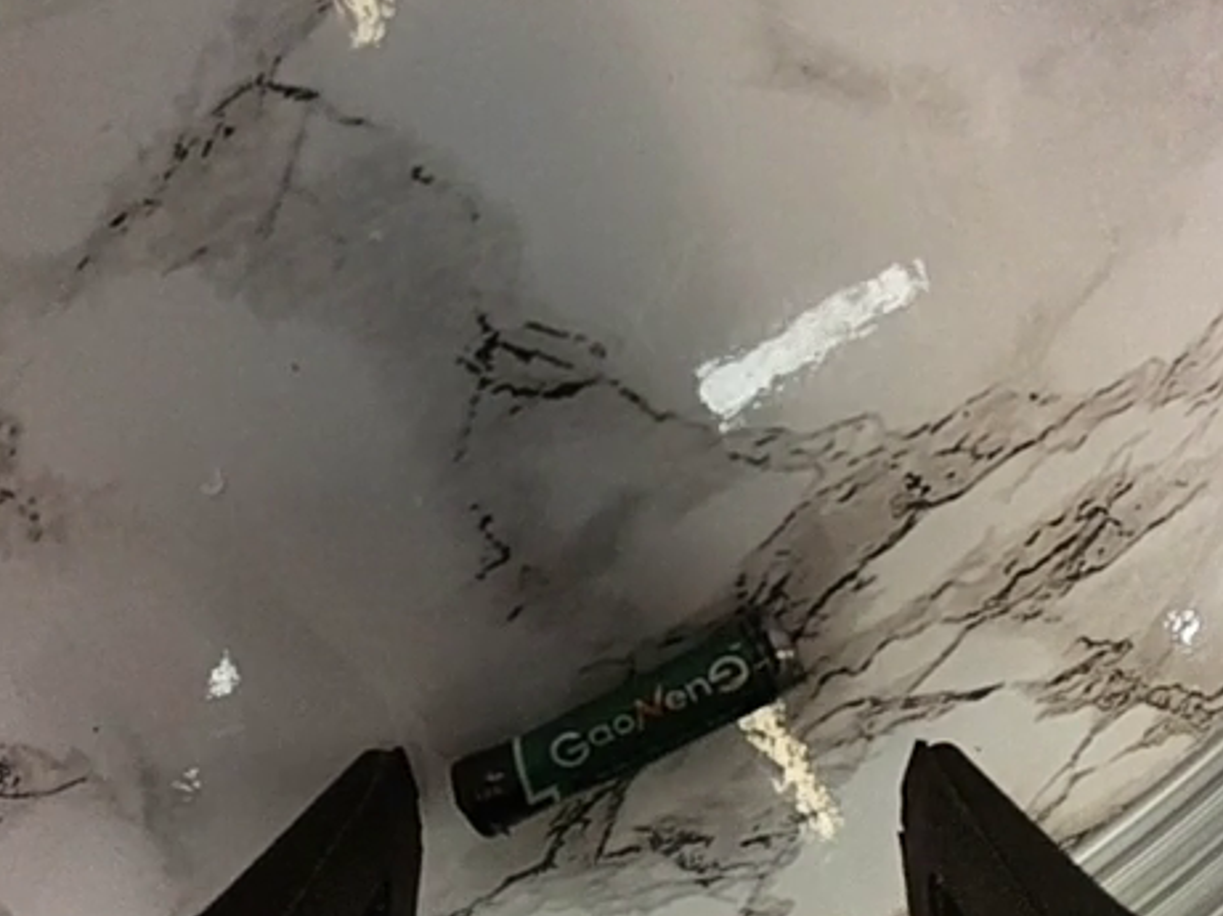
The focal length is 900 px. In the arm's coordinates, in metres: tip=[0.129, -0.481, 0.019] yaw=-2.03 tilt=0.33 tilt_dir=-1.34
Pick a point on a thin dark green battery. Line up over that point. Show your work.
Thin dark green battery: at (744, 665)
Where the gripper would land: (654, 782)
Gap right in the picture: about 0.011 m
Gap up in the picture: about 0.016 m
Picture right, in the arm's axes = (cos(yaw), sin(yaw)) = (cos(-2.03), sin(-2.03)) = (-0.443, -0.896)
Picture up, in the arm's axes = (-sin(yaw), cos(yaw)) = (0.896, -0.443)
Move = gap right * picture right + gap up * picture up = 0.011 * (-0.443, -0.896) + 0.016 * (0.896, -0.443) = (0.009, -0.017) m
New position = tip + move = (0.129, -0.481) + (0.009, -0.017) = (0.138, -0.498) m
Length of the move = sqrt(0.009^2 + (-0.017)^2) = 0.019 m
Lined up before moving (within 0.02 m)? 0.019 < 0.02, so yes
